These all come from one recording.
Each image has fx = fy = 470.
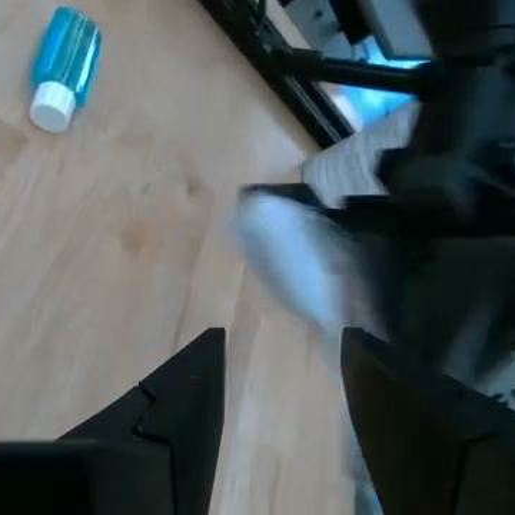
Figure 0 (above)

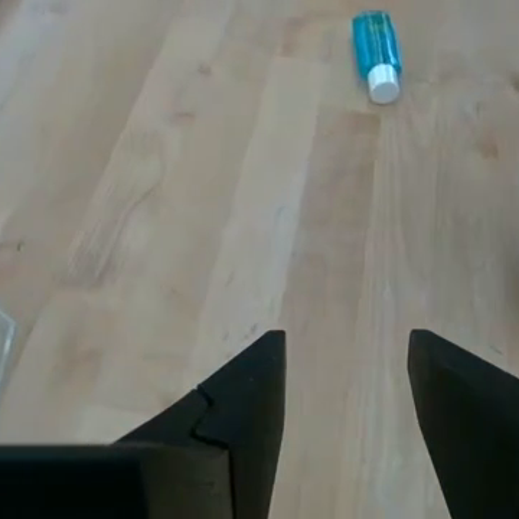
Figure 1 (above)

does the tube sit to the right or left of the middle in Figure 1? Right.
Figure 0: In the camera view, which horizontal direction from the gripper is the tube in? Left.
